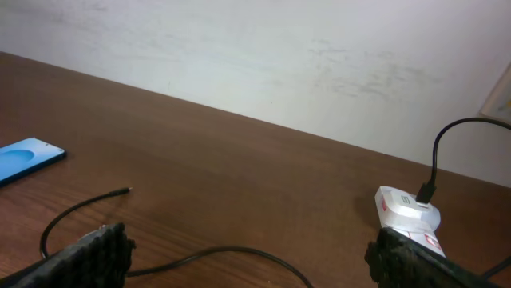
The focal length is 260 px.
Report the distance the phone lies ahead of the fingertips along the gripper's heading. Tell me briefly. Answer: About 25.5cm along the axis.
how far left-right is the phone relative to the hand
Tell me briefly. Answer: Just about 32.2cm to the left.
